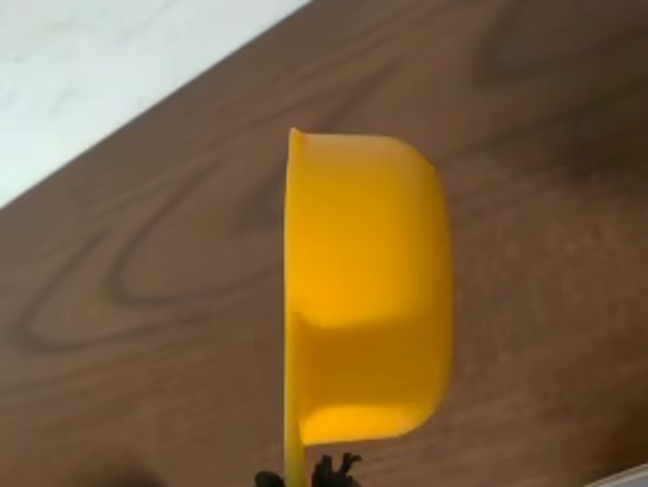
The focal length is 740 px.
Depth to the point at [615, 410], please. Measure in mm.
roughly 260 millimeters
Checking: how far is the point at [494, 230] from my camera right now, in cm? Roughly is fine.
roughly 31 centimeters
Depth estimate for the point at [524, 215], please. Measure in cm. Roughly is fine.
roughly 30 centimeters
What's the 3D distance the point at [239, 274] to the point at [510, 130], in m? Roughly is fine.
roughly 0.15 meters
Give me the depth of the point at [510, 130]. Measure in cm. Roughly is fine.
roughly 32 centimeters
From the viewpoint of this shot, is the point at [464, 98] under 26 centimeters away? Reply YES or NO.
NO
